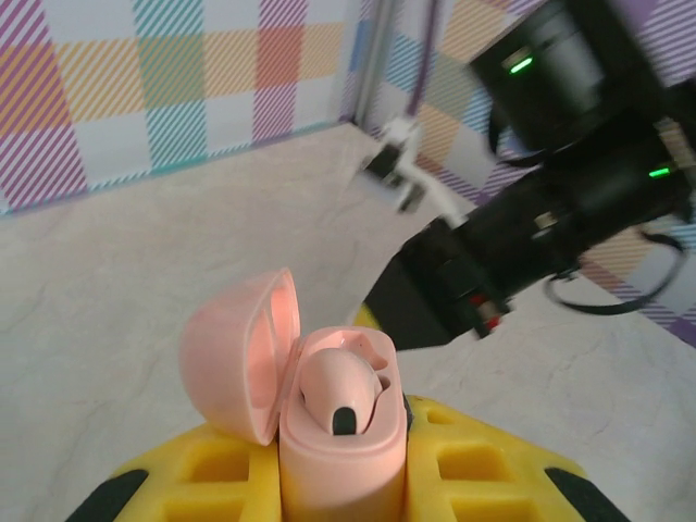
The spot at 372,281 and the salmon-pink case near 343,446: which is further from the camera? the spot at 372,281
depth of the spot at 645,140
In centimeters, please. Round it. 21 cm
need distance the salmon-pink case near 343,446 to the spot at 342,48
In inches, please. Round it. 31 in
